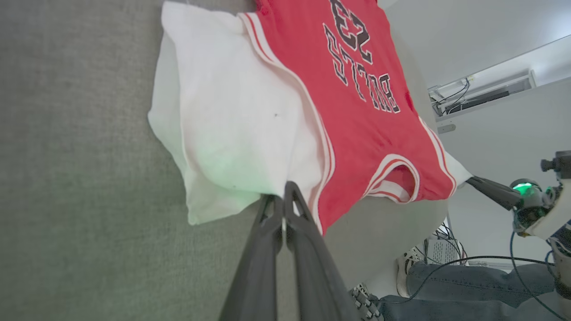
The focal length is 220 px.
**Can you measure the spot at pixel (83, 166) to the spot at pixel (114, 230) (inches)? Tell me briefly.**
distance from the spot at pixel (83, 166) to the spot at pixel (114, 230) is roughly 1.5 in

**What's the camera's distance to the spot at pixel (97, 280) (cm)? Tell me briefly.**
The spot at pixel (97, 280) is at a depth of 11.0 cm.

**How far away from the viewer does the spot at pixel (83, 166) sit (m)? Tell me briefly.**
The spot at pixel (83, 166) is at a depth of 0.109 m.

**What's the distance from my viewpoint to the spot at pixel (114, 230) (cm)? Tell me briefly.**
The depth of the spot at pixel (114, 230) is 11.6 cm.

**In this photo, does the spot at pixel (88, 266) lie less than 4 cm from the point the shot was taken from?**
no

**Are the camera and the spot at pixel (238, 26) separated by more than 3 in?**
yes

